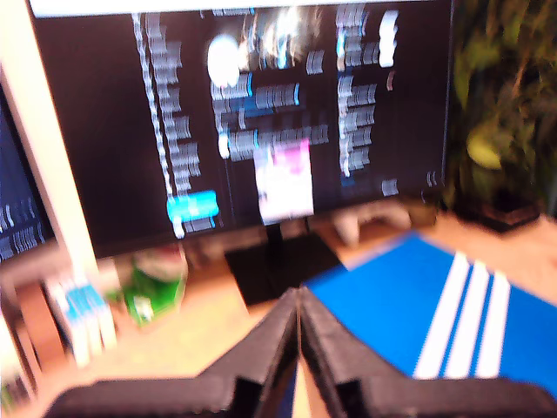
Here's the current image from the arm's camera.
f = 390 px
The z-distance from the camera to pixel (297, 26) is 50.2 centimetres.
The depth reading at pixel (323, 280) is 46.2 centimetres.
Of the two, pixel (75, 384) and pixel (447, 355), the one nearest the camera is pixel (447, 355).
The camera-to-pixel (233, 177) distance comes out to 53.5 centimetres.
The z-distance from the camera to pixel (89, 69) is 43.9 centimetres.
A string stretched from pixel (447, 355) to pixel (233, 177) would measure 33.4 centimetres.
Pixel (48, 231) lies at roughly 52.5 centimetres from the camera.
